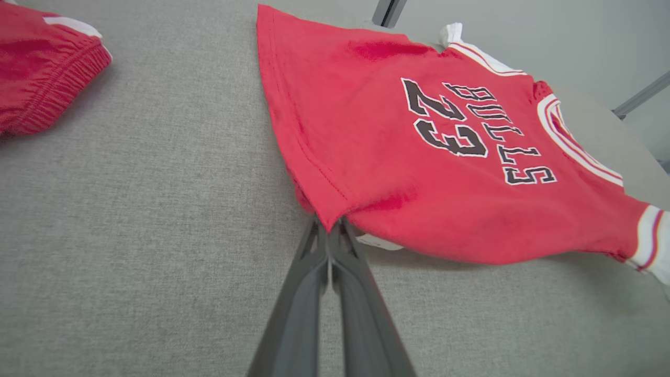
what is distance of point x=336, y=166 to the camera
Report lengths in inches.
Somewhere near 7.1 inches.
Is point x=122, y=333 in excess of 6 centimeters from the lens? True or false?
true
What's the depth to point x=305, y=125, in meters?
About 0.201 meters.
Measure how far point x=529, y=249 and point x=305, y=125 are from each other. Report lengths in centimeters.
The distance is about 21.2 centimeters.
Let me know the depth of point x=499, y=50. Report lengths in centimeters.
Its depth is about 74.4 centimeters.
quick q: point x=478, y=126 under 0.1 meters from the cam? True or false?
false
